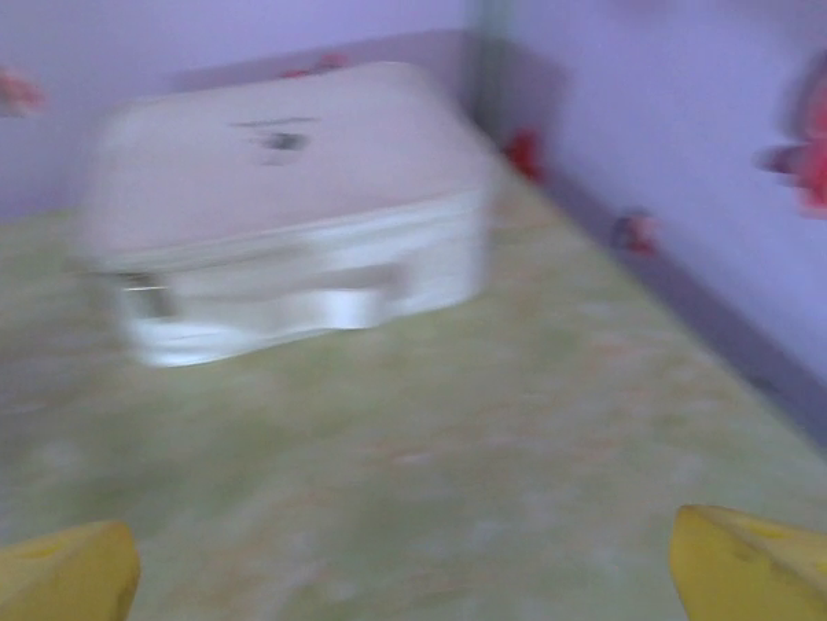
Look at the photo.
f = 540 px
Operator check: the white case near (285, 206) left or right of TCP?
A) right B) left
B) left

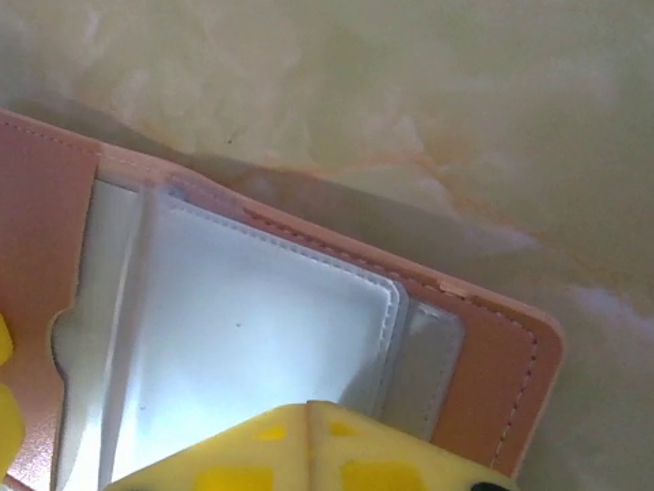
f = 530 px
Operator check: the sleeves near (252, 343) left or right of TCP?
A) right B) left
B) left

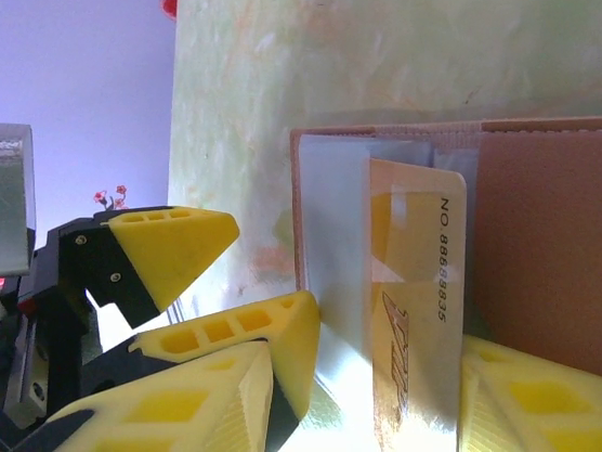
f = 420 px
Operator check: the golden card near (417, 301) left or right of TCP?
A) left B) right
B) right

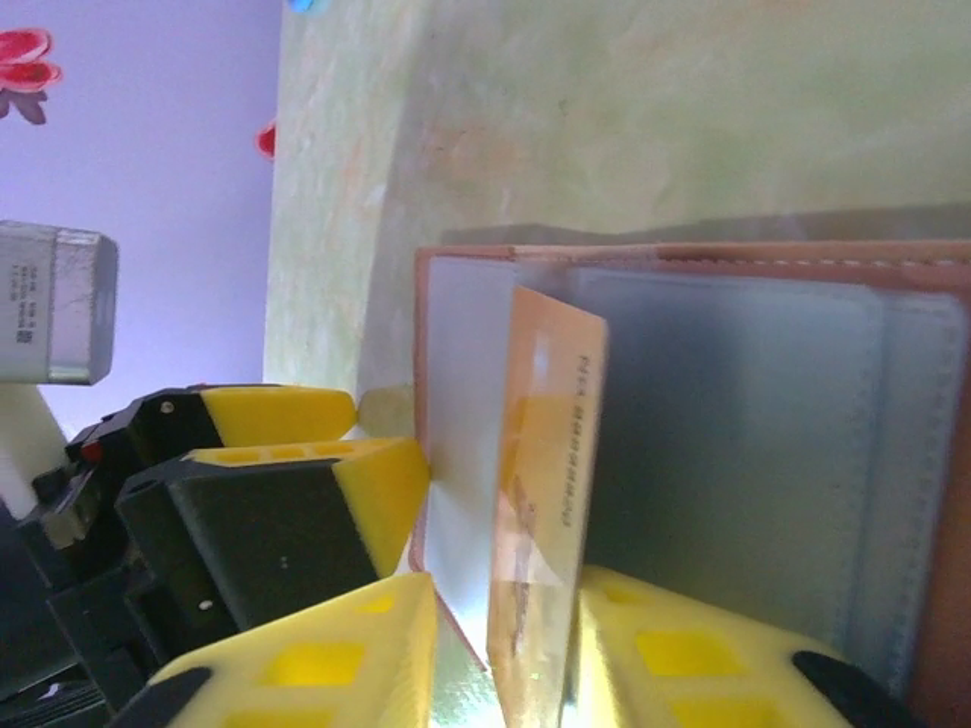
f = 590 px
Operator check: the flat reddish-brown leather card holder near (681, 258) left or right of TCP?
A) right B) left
A) right

